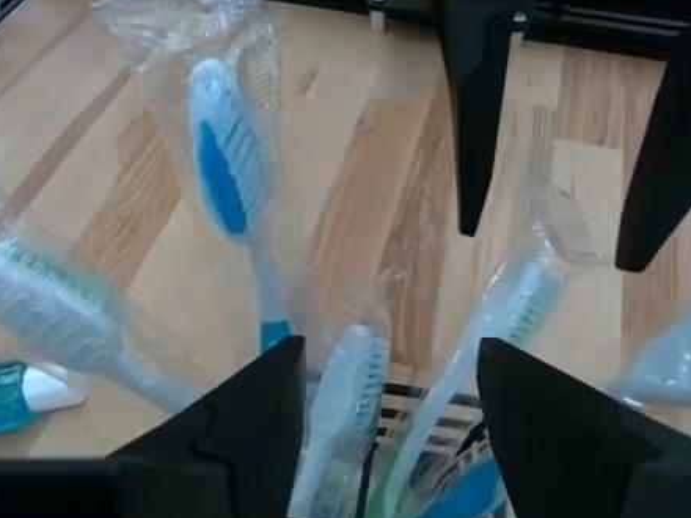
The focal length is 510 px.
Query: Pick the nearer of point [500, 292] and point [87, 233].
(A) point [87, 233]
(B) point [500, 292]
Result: B
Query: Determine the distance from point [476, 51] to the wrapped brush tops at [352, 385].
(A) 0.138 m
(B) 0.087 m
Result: B
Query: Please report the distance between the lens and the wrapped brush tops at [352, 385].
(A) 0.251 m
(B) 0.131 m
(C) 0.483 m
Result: B
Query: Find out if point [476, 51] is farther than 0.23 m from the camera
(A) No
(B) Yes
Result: A
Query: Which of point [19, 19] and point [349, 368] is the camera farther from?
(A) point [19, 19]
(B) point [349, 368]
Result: A
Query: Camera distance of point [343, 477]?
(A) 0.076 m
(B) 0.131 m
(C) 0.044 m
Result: B
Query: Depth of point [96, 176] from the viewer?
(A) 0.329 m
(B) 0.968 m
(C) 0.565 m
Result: A
